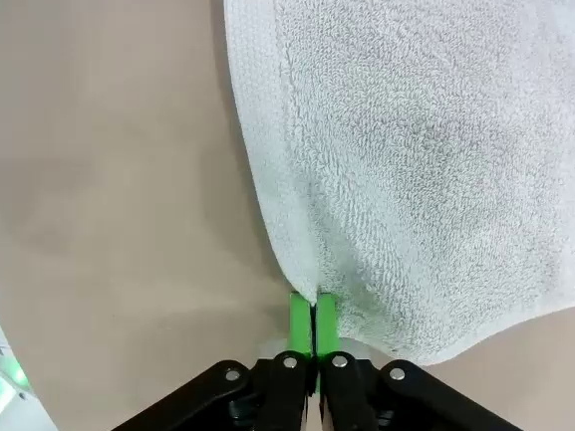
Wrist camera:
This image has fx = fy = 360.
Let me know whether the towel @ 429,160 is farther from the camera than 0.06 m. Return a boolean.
true

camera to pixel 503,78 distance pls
about 0.124 m

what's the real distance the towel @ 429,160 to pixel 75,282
about 0.163 m

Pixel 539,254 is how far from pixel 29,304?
about 0.263 m

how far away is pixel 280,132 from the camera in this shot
about 0.129 m

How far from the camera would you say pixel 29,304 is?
about 0.147 m

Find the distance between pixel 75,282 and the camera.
about 0.144 m

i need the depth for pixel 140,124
about 0.125 m

